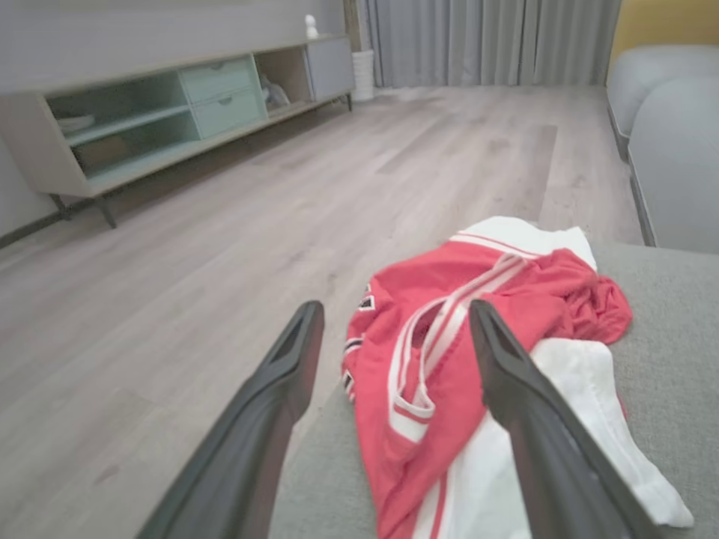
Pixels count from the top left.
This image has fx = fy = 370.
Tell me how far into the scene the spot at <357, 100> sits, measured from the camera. It's about 10.3 feet away.
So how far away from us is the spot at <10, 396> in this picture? I'd estimate 2.7 feet.
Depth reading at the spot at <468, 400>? Depth: 0.6 feet.
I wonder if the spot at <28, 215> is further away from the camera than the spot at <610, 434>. Yes.
